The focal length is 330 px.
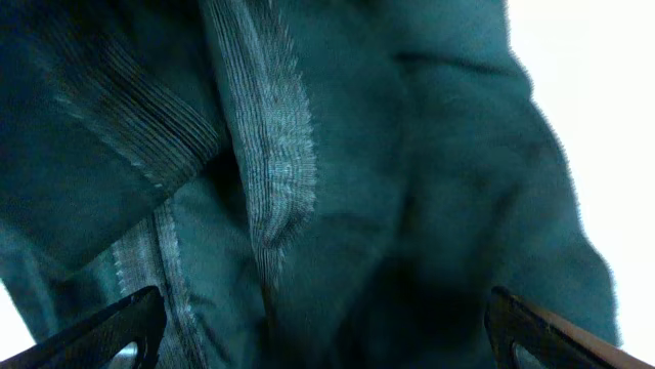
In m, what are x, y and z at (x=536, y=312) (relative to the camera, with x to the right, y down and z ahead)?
(0.048, 0.029, 0.075)

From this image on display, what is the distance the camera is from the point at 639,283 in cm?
22.5

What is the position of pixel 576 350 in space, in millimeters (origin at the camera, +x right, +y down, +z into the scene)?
(47, 31, 62)

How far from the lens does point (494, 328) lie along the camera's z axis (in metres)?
0.091

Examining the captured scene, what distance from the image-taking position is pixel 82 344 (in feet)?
0.213

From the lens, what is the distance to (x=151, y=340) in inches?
3.54

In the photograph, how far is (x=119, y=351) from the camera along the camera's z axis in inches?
3.05

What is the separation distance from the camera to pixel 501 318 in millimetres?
88

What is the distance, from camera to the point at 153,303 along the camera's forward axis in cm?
9.1

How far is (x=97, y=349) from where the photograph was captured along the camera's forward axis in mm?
69

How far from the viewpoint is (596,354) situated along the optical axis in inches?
2.34
